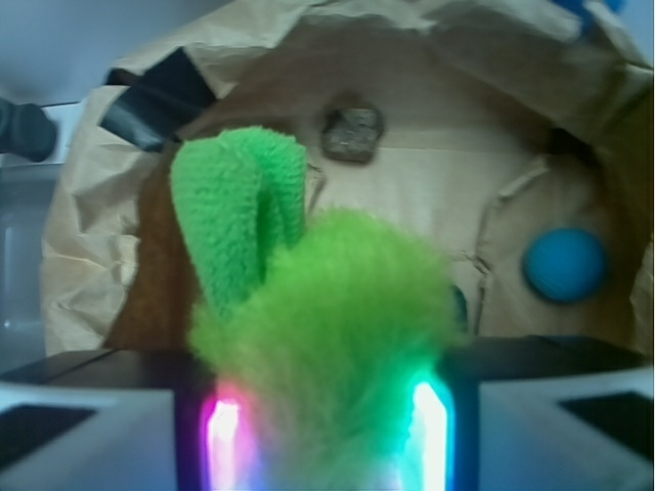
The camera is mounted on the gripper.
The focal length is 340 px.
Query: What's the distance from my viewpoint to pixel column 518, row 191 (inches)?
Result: 7.9in.
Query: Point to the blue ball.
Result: column 564, row 265
